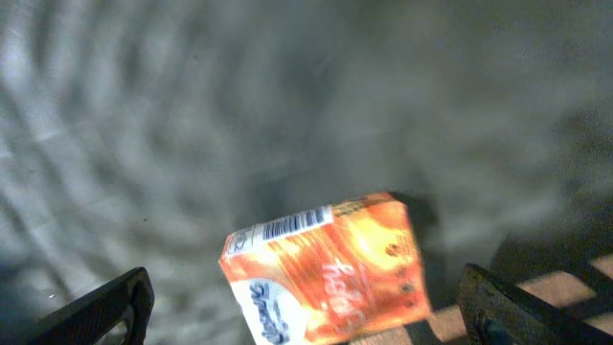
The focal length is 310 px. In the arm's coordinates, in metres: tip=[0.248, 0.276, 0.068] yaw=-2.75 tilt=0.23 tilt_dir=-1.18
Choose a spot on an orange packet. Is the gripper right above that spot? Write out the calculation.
Orange packet: at (326, 273)
Spot straight below the gripper: (304, 259)
Gap right in the picture ≈ 0.008 m
Gap up in the picture ≈ -0.005 m
Picture right, in the arm's axes = (cos(yaw), sin(yaw)) = (cos(-2.75), sin(-2.75)) = (-0.924, -0.382)
Picture up, in the arm's axes = (-sin(yaw), cos(yaw)) = (0.382, -0.924)
Move = gap right × picture right + gap up × picture up = 0.008 × (-0.924, -0.382) + (-0.005) × (0.382, -0.924) = (-0.009, 0.002) m
Goal = tip + move = (0.248, 0.276) + (-0.009, 0.002) = (0.239, 0.278) m
Distance to move = √((-0.009)² + 0.002²) = 0.009 m
Lined up (within 0.02 m)? 0.009 < 0.02, so yes
